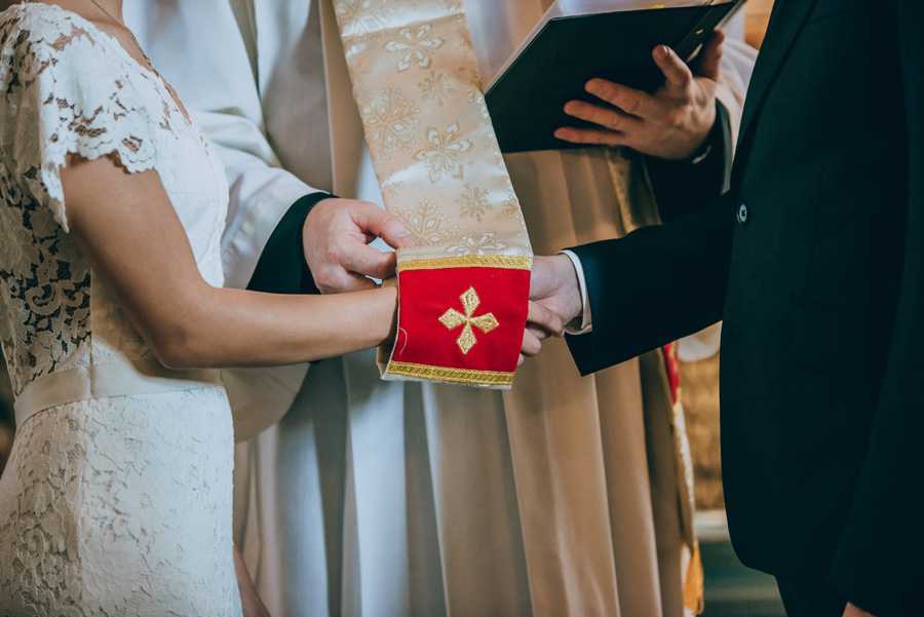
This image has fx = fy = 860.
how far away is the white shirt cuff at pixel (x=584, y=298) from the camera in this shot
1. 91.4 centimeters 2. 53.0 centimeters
1
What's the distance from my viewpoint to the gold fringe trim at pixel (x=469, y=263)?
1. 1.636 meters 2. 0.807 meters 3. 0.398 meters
2
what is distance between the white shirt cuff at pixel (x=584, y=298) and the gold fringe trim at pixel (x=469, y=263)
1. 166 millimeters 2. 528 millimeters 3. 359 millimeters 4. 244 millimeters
1
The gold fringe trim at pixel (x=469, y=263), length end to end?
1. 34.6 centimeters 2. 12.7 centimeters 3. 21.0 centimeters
2
